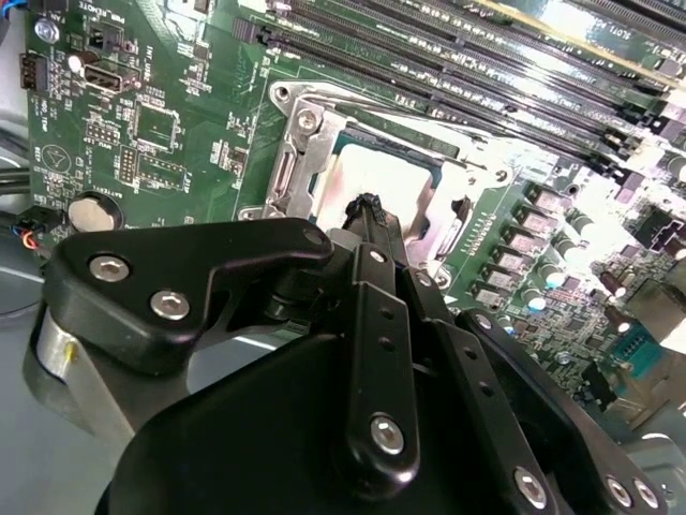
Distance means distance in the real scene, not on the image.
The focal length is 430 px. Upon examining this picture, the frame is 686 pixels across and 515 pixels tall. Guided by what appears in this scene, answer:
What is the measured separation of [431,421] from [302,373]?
2.7cm

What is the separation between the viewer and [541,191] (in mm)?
174

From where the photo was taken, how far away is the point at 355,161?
0.547 ft

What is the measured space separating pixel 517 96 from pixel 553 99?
0.54 inches

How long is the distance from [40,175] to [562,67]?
0.715 ft

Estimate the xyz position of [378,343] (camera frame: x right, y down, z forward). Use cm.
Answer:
(0.7, 1.8, 8.4)

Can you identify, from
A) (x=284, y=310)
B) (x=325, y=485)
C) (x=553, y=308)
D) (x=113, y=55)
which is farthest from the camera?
(x=553, y=308)

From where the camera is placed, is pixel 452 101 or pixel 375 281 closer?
pixel 375 281

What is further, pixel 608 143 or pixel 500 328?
pixel 608 143

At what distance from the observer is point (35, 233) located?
182 mm

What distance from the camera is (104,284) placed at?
0.233 ft

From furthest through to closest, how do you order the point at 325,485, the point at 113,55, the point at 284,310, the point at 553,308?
the point at 553,308, the point at 113,55, the point at 284,310, the point at 325,485

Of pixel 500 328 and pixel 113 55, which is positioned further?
pixel 113 55

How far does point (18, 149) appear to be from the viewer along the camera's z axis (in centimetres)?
19.3

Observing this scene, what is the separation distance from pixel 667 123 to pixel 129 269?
0.174 meters

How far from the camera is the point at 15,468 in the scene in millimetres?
138

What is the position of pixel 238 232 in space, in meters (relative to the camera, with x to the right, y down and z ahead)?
(-0.025, -0.005, 0.103)

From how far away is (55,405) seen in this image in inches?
3.25

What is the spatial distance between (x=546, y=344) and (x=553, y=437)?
0.140 m

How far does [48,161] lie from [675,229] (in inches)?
10.52

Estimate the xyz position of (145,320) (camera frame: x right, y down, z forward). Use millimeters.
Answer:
(-32, 11, 69)

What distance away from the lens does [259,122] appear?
17.0cm

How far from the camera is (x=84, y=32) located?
0.155m
